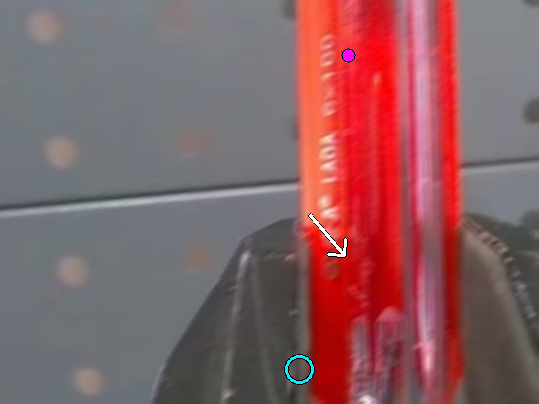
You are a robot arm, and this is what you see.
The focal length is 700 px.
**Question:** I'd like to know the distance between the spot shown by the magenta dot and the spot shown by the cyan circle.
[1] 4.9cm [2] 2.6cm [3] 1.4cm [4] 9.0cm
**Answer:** [1] 4.9cm

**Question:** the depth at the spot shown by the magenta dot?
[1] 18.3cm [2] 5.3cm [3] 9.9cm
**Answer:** [3] 9.9cm

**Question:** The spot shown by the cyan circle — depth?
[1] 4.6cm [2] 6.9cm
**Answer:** [2] 6.9cm

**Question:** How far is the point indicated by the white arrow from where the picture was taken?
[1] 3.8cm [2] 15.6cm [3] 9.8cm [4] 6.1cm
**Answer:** [3] 9.8cm

